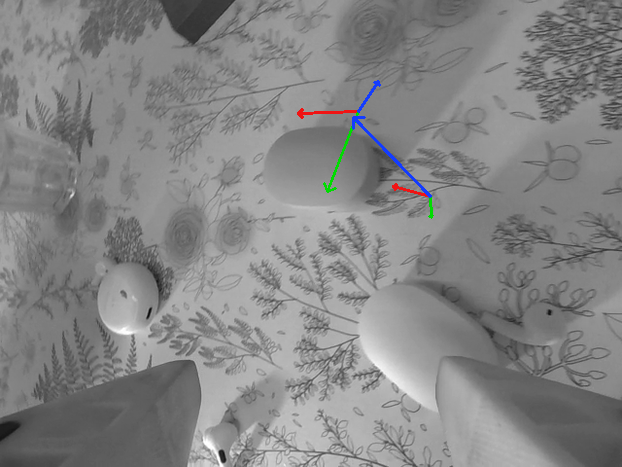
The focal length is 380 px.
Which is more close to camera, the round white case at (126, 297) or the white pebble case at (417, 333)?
the white pebble case

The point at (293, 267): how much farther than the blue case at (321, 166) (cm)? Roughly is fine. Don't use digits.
three centimetres

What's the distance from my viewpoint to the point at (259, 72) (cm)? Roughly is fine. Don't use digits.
twenty-four centimetres

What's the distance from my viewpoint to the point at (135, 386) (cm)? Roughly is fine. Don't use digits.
eight centimetres

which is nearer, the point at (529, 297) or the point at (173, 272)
the point at (529, 297)

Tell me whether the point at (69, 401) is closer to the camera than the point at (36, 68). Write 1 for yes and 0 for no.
1

